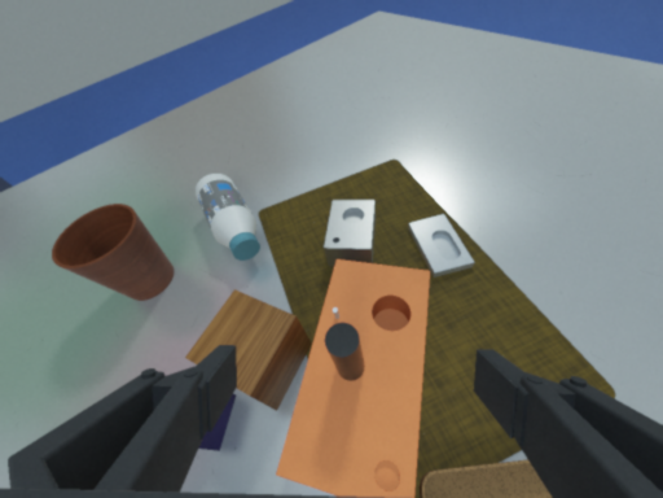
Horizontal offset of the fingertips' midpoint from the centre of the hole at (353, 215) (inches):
7 inches
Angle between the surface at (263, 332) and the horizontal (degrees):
0 deg
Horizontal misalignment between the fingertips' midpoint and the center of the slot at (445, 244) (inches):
7 inches
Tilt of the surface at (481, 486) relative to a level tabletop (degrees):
0 deg
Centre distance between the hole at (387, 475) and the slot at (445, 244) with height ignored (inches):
8 inches
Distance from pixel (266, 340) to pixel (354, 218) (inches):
6 inches
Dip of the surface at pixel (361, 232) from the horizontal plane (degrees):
0 deg
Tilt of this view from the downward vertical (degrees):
38 deg
